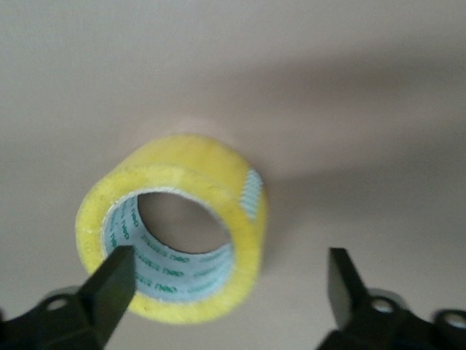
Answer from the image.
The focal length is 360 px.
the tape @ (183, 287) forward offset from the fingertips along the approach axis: 37 mm
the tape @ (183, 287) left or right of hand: Left
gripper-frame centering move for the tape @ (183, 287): Left 32 mm, then down 36 mm
